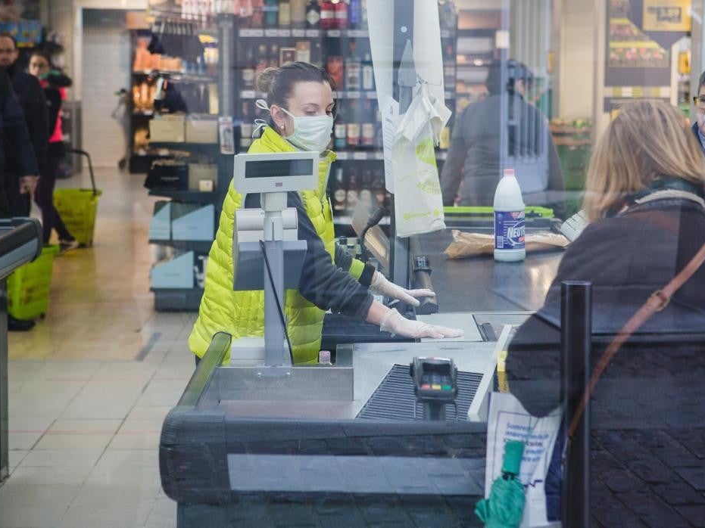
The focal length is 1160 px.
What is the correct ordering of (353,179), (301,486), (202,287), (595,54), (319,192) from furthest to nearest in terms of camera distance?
(202,287)
(595,54)
(353,179)
(319,192)
(301,486)

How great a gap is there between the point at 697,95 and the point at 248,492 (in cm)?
167

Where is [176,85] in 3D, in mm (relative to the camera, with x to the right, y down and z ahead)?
(-914, -924, 6019)

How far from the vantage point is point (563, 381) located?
7.34ft

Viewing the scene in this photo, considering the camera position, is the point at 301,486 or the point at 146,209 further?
the point at 146,209

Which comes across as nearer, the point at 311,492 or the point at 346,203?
the point at 311,492

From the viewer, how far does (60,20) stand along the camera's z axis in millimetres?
7112

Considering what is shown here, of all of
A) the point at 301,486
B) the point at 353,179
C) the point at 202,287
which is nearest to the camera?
the point at 301,486

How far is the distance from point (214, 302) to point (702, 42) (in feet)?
6.11

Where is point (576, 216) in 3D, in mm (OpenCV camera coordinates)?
(523, -111, 2729)

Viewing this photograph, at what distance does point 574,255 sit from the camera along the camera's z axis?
91.4 inches

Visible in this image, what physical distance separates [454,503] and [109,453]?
253cm

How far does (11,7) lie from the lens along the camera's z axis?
7.69 m

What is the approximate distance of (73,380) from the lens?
5.49 meters

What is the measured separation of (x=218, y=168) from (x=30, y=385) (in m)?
1.36

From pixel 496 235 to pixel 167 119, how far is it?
3020mm

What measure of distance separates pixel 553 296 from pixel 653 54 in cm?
268

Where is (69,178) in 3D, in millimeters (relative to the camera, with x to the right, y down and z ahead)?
(-2178, -661, 8914)

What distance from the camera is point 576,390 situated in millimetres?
2239

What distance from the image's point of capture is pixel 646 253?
2.26 metres

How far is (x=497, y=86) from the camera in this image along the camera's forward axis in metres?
5.60

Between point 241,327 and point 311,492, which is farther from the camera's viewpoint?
point 241,327

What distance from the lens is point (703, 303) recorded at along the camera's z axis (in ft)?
7.64
